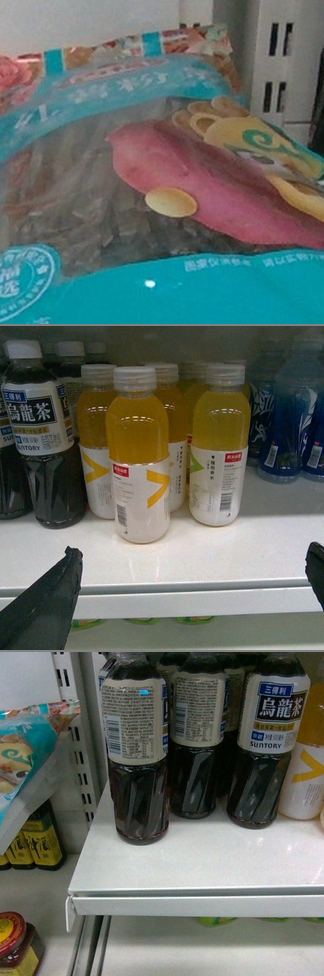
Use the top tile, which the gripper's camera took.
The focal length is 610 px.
Prompt: Identify whichever of the teal snack bag at (199, 256) and the spot at pixel (148, 59) lies farther from the camera.
Response: The spot at pixel (148, 59).

Prompt: Identify whichever of the spot at pixel (240, 311) and the spot at pixel (175, 193) lies farther from the camera.
Response: The spot at pixel (175, 193).

Prompt: Identify whichever of the spot at pixel (36, 118) and the spot at pixel (21, 174) lies farther from the camera.
Response: The spot at pixel (36, 118).

Prompt: Identify whichever of the spot at pixel (280, 21) and the spot at pixel (211, 279) lies farther from the camera.
Response: The spot at pixel (280, 21).

Prompt: Estimate the real-world distance between the spot at pixel (21, 174) and the teal snack bag at (199, 256). (in centimeters)
Response: 12.8 centimetres.

